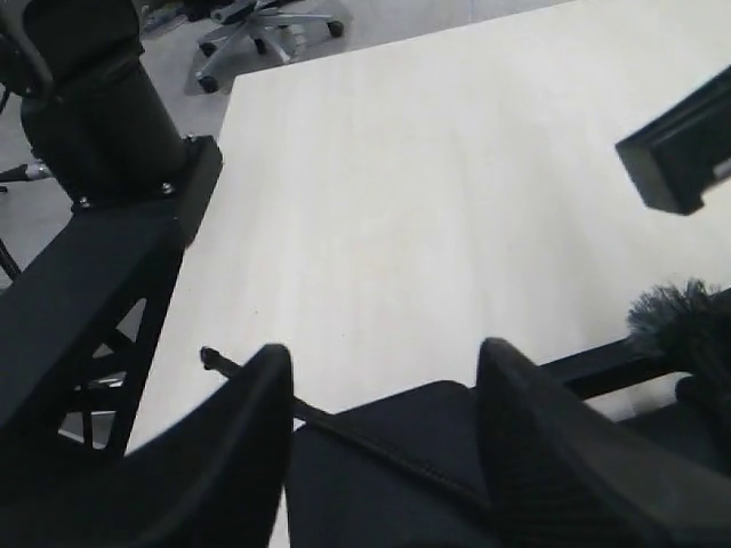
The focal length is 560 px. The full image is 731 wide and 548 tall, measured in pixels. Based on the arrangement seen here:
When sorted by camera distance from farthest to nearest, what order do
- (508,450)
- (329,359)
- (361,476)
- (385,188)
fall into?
(385,188)
(329,359)
(361,476)
(508,450)

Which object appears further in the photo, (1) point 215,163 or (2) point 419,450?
(1) point 215,163

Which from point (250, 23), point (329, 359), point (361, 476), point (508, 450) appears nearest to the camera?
point (508, 450)

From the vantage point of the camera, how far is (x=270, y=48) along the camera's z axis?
2.241 meters

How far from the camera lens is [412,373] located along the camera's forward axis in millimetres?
318

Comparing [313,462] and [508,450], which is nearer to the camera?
[508,450]

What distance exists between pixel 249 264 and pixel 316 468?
0.695 feet

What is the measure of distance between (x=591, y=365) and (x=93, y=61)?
0.361 m

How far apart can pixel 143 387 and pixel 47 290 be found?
0.100 metres

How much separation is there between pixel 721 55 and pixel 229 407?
560 millimetres

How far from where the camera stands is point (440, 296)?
35.5 cm

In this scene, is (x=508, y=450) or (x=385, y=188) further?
(x=385, y=188)

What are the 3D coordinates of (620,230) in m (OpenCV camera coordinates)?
(0.166, -0.013, 0.367)

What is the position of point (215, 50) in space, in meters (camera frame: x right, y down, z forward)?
(-0.600, -0.805, 2.277)

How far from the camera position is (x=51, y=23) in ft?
1.155

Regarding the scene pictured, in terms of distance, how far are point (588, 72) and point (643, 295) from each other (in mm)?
269

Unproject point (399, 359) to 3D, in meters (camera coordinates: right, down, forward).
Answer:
(0.020, 0.063, 0.327)

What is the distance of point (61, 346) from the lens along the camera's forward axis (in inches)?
13.28

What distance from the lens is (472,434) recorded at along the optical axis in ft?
0.728

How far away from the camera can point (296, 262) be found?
406mm

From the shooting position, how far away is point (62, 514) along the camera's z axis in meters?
0.057

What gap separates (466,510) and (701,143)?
140 millimetres

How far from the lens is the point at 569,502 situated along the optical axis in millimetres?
67
